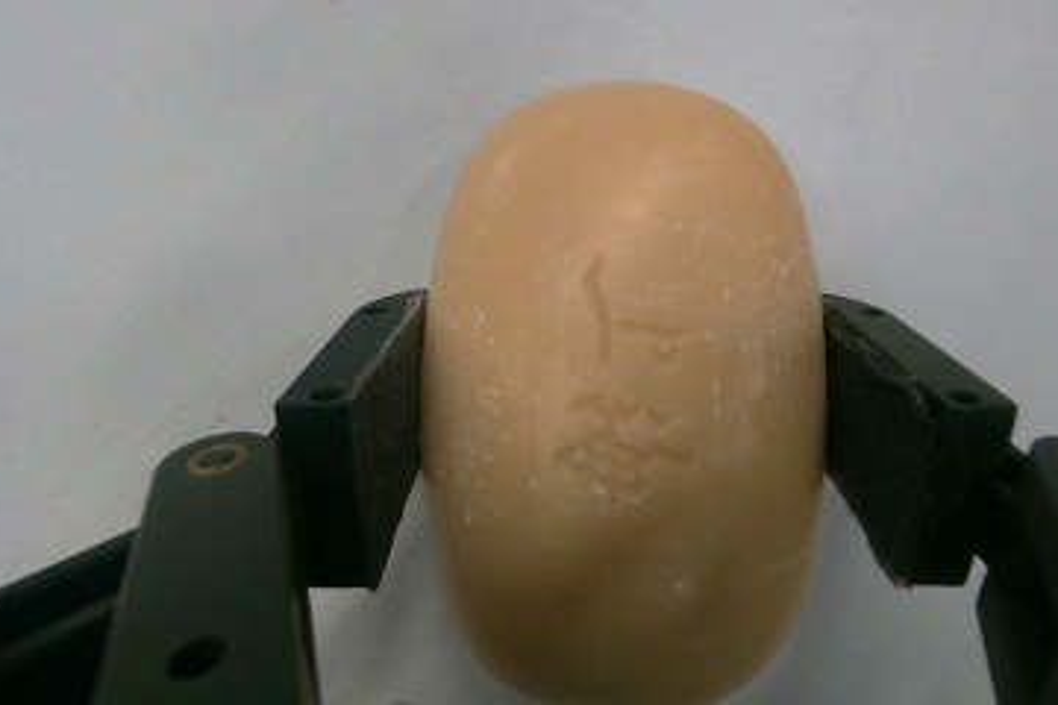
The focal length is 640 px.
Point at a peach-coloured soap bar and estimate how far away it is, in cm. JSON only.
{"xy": [624, 380], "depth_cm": 8.0}
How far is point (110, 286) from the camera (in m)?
0.117
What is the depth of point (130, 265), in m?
0.117
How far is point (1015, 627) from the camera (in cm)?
6.8
